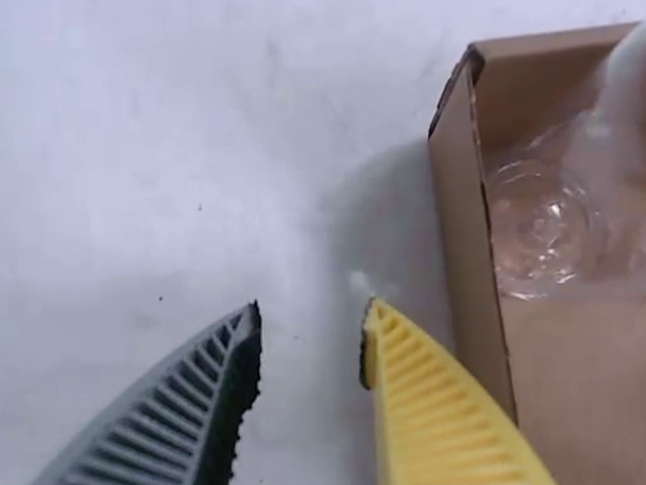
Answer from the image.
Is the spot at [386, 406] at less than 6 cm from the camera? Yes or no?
no

